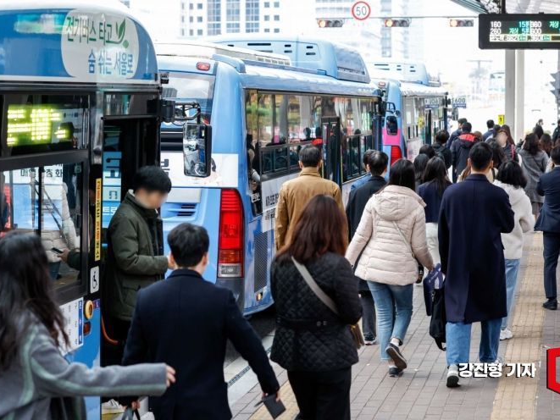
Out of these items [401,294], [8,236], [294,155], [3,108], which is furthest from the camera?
[294,155]

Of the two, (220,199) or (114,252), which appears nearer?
(114,252)

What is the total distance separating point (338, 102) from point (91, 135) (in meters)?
15.9

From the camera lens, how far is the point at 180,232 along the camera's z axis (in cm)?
805

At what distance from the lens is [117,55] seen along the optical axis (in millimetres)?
11149

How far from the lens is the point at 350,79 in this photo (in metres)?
29.0

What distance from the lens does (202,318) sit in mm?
7873

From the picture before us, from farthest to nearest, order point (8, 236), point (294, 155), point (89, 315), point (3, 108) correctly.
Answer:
point (294, 155), point (89, 315), point (3, 108), point (8, 236)

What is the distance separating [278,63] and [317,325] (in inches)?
505

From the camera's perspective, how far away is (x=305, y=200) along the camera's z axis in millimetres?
15872

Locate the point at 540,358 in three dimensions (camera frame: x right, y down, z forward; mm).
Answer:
(2200, 1254, 15884)

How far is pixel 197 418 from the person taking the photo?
795cm

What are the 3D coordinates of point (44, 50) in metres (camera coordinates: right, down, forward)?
(-1.17, -0.79, 9.34)

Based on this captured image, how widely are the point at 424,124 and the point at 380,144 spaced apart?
16.7 m

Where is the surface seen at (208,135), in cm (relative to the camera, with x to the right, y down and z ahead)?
(-58, -60, 1529)

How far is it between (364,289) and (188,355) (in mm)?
8454

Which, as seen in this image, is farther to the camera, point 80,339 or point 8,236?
point 80,339

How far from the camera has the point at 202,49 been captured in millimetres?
17644

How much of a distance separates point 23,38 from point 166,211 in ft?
26.1

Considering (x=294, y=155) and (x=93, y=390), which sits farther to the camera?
(x=294, y=155)

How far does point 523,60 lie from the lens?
6932cm

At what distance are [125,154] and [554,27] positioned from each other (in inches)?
791

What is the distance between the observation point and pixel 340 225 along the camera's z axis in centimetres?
958
